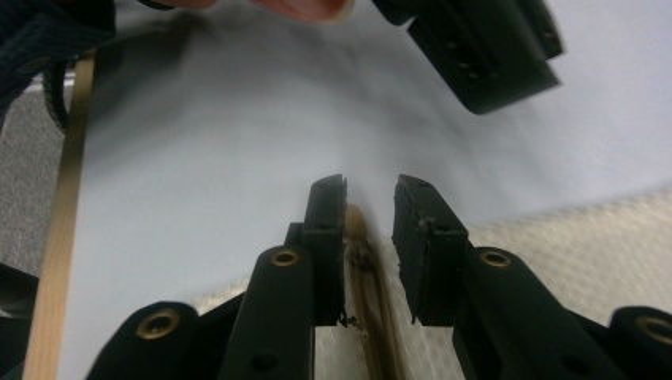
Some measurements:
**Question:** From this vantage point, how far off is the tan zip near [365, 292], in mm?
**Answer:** It's roughly 113 mm from the lens.

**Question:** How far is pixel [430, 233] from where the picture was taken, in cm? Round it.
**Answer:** 7 cm or so.

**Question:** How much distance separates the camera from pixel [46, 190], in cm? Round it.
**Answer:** About 82 cm from the camera.

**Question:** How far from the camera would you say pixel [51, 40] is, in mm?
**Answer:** It's 113 mm away.

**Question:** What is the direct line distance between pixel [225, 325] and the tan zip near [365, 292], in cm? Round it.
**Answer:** About 6 cm apart.

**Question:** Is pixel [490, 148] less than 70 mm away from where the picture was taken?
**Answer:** Nope

